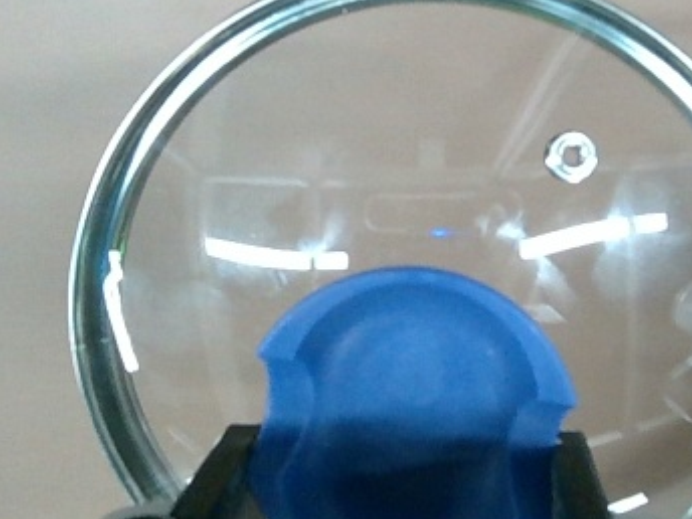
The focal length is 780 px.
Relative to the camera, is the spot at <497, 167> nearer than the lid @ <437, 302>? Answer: No
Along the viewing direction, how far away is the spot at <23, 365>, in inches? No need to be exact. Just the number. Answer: 19
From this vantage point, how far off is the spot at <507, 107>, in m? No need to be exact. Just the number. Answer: 0.35
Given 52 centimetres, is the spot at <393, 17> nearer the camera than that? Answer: Yes
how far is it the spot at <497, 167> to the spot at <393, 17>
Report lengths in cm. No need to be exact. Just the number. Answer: 8
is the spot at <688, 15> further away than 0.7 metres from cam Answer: No
